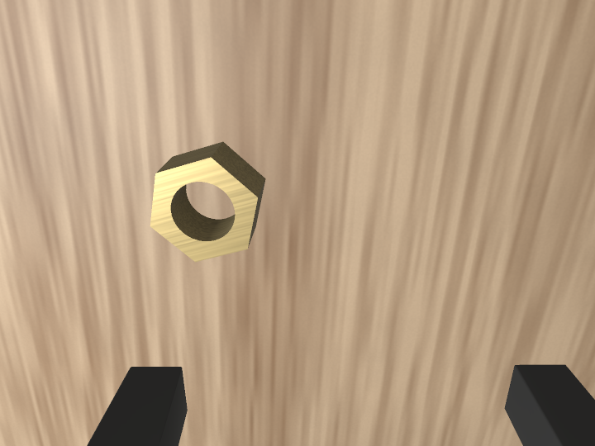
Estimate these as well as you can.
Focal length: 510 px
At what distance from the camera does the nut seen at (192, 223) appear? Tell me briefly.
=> 6.7 in or so.
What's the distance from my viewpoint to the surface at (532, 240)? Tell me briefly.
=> Depth: 6.7 in.
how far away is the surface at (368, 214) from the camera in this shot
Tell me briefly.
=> Estimated at 6.8 in.
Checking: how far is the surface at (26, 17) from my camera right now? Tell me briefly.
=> Roughly 6.1 in from the viewpoint.
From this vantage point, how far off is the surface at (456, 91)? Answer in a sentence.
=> The depth is 6.0 in.
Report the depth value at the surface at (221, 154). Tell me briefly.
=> Maybe 6.2 in.
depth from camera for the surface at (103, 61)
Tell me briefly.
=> Somewhere near 6.2 in.
